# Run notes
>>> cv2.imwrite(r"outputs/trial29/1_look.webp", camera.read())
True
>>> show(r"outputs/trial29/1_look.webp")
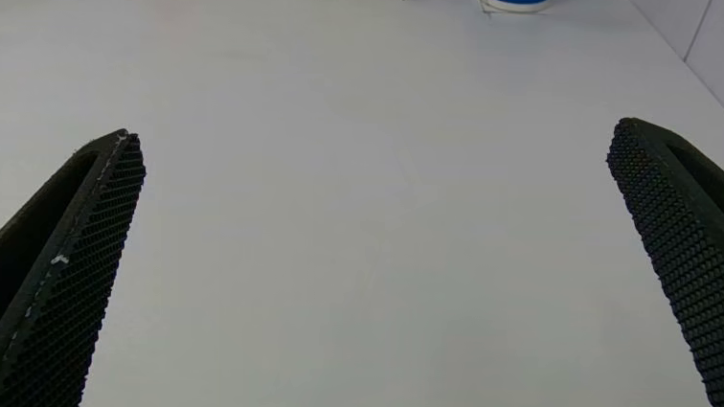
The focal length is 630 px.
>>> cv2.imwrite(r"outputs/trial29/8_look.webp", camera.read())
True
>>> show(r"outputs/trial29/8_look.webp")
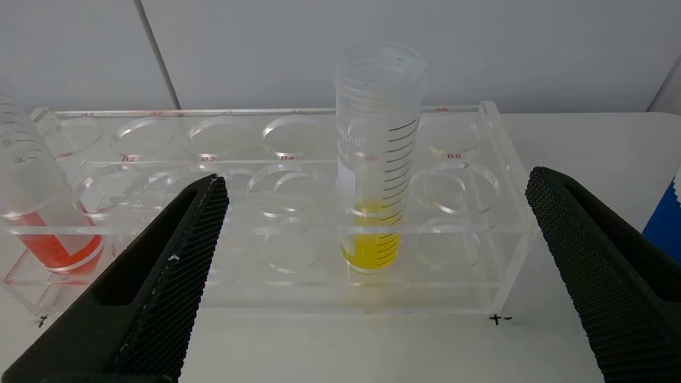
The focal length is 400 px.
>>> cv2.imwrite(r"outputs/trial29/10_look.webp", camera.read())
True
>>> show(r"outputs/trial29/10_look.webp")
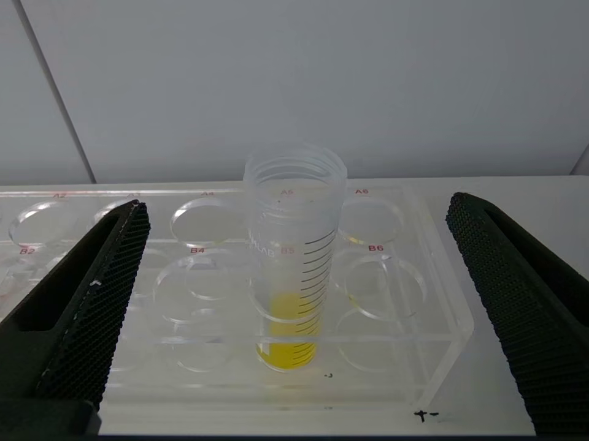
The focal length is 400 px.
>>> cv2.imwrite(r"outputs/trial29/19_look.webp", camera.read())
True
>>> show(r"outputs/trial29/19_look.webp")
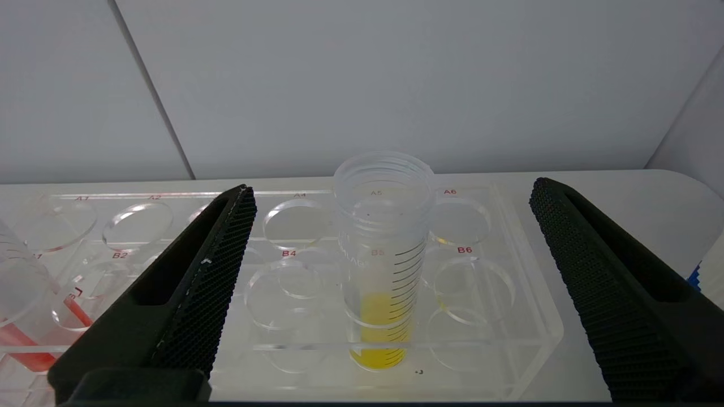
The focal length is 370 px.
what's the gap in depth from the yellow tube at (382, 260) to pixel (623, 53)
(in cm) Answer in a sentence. The depth of pixel (623, 53) exceeds that of the yellow tube at (382, 260) by 14.5 cm.
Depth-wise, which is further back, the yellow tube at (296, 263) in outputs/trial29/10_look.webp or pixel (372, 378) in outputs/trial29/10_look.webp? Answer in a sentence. Of the yellow tube at (296, 263) in outputs/trial29/10_look.webp and pixel (372, 378) in outputs/trial29/10_look.webp, the one with the larger depth is pixel (372, 378) in outputs/trial29/10_look.webp.
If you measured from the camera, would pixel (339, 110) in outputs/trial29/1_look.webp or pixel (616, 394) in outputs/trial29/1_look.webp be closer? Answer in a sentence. Checking pixel (339, 110) in outputs/trial29/1_look.webp against pixel (616, 394) in outputs/trial29/1_look.webp, the one with less depth is pixel (616, 394) in outputs/trial29/1_look.webp.
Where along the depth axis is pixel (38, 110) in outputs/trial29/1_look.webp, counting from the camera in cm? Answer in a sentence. The depth of pixel (38, 110) in outputs/trial29/1_look.webp is 36.6 cm.
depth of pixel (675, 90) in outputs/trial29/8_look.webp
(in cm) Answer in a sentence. Relative to the camera, pixel (675, 90) in outputs/trial29/8_look.webp sits at a depth of 31.8 cm.
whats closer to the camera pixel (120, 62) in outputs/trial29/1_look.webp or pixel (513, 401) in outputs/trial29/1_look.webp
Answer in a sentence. In the depth comparison of pixel (120, 62) in outputs/trial29/1_look.webp and pixel (513, 401) in outputs/trial29/1_look.webp, the closer one is pixel (513, 401) in outputs/trial29/1_look.webp.
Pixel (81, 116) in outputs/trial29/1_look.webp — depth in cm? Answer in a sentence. Pixel (81, 116) in outputs/trial29/1_look.webp sits 36.5 cm from the camera.
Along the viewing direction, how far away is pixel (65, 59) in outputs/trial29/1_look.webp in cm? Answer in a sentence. Judging by eye, pixel (65, 59) in outputs/trial29/1_look.webp is 41.2 cm from the camera.
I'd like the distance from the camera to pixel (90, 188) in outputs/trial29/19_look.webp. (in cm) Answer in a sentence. From the lens, pixel (90, 188) in outputs/trial29/19_look.webp is about 30.2 cm away.
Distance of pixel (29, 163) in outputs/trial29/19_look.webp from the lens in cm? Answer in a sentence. Relative to the camera, pixel (29, 163) in outputs/trial29/19_look.webp sits at a depth of 30.7 cm.
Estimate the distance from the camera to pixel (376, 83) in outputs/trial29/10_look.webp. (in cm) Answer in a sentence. Measured from the camera, pixel (376, 83) in outputs/trial29/10_look.webp is 28.1 cm away.
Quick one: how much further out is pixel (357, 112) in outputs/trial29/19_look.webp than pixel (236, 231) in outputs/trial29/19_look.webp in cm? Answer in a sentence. Measured from the camera, pixel (357, 112) in outputs/trial29/19_look.webp sits behind pixel (236, 231) in outputs/trial29/19_look.webp by 17.3 cm.
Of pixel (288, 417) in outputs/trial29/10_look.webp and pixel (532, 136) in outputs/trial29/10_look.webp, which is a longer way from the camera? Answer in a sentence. Comparing how far pixel (288, 417) in outputs/trial29/10_look.webp and pixel (532, 136) in outputs/trial29/10_look.webp are from the camera, the farther is pixel (532, 136) in outputs/trial29/10_look.webp.
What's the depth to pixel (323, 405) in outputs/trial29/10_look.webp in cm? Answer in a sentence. Pixel (323, 405) in outputs/trial29/10_look.webp sits 18.9 cm from the camera.
